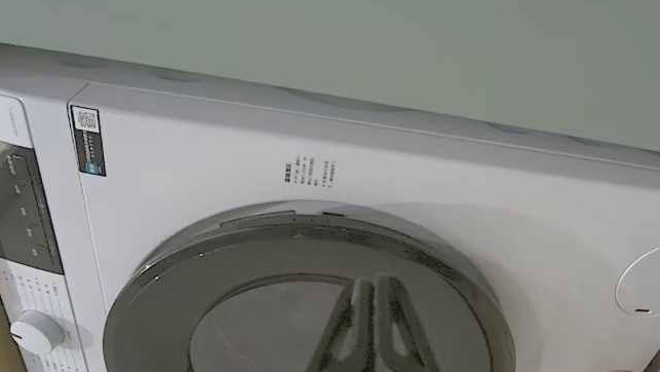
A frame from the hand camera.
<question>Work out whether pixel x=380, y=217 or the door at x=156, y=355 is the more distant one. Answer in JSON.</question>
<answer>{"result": "door at x=156, y=355"}</answer>
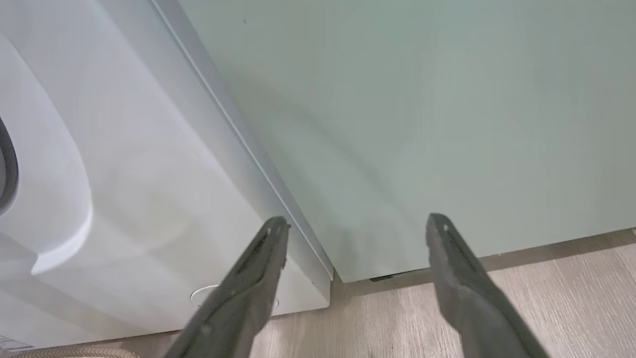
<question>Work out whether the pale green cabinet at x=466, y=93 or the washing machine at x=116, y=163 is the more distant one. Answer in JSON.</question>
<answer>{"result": "washing machine"}</answer>
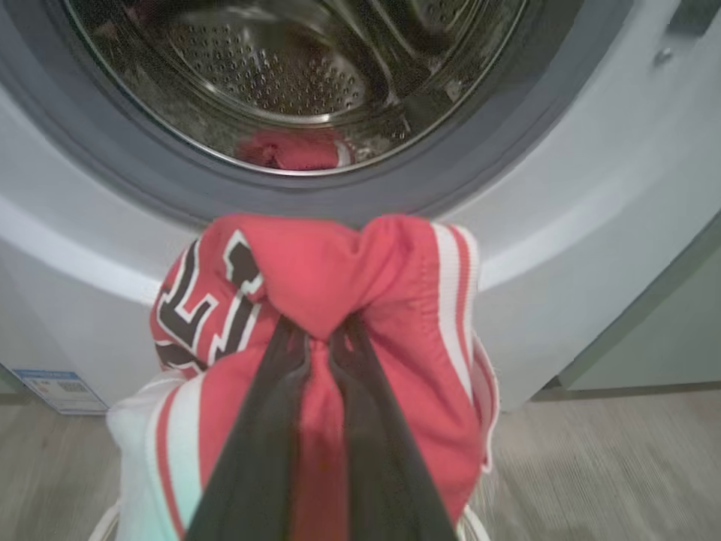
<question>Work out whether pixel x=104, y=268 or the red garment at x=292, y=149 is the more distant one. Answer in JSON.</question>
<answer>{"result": "red garment at x=292, y=149"}</answer>
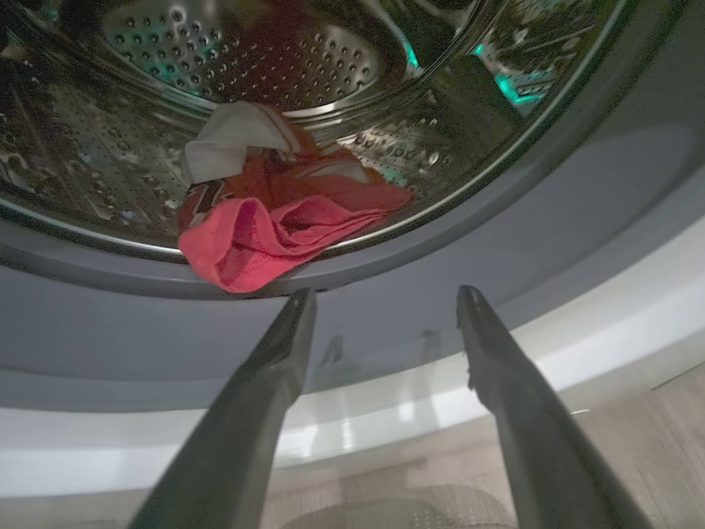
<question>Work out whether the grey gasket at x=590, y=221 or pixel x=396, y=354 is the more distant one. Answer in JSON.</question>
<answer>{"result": "pixel x=396, y=354"}</answer>
